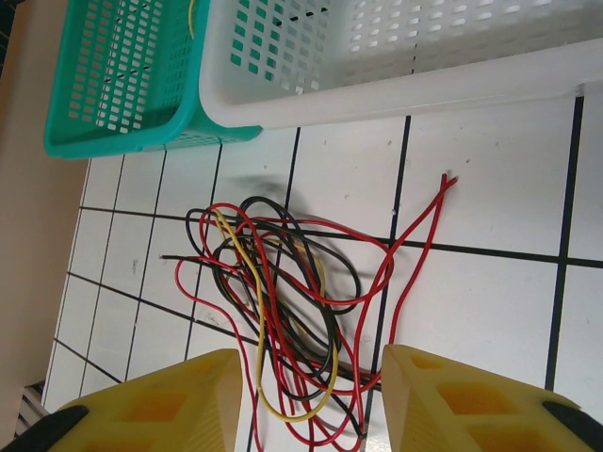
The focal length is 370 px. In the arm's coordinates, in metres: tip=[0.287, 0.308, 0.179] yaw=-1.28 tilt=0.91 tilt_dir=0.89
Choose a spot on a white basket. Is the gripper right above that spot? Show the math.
White basket: at (287, 63)
Where the gripper would land: (472, 339)
Gap right in the image ≈ -0.092 m
Gap up in the image ≈ 0.201 m
Image right, in the arm's axes = (cos(yaw), sin(yaw)) = (cos(-1.28), sin(-1.28)) = (0.287, -0.958)
Image up, in the arm's axes = (-sin(yaw), cos(yaw)) = (0.958, 0.287)
Move = gap right * image right + gap up * image up = -0.092 * (0.287, -0.958) + 0.201 * (0.958, 0.287) = (0.166, 0.146) m
Goal = tip + move = (0.287, 0.308) + (0.166, 0.146) = (0.453, 0.454) m
Length of the move = sqrt(0.166^2 + 0.146^2) = 0.221 m
Lined up (within 0.02 m)? 0.221 >= 0.02, so no
